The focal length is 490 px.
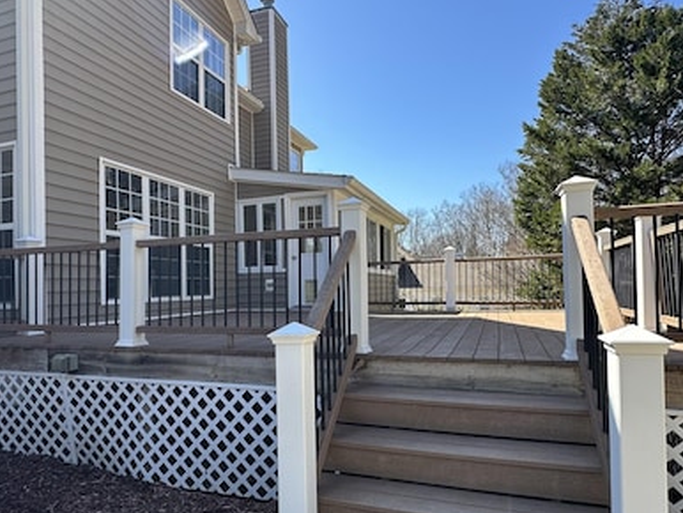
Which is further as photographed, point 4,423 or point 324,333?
point 4,423

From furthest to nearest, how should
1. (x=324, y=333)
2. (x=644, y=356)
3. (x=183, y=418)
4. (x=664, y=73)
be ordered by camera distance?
(x=664, y=73), (x=183, y=418), (x=324, y=333), (x=644, y=356)

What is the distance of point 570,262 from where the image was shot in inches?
130

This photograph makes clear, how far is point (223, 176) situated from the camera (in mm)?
9041

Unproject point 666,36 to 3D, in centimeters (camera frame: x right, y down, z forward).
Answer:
(707, -478, 1112)

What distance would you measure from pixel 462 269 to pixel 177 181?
339 inches

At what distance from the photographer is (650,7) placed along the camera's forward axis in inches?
462

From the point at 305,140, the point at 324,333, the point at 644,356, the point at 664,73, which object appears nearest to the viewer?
the point at 644,356

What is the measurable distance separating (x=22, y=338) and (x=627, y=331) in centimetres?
527

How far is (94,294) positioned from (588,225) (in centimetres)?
558

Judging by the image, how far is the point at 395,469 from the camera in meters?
2.75

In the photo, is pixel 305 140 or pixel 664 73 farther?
pixel 305 140

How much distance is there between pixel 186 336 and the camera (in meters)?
4.76

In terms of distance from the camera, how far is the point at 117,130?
6.87 metres

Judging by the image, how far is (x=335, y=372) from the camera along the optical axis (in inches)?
127

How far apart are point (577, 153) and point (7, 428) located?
38.4ft

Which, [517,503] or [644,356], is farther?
[517,503]

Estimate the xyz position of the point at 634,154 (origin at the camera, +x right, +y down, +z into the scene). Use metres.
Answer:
(6.53, -2.25, 11.23)

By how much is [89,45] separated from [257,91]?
5871 millimetres

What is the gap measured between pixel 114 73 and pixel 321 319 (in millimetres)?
5959

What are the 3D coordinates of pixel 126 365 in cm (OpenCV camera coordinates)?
(-181, 92, 404)

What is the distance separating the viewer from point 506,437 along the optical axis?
9.35 feet

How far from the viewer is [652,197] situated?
10.7m
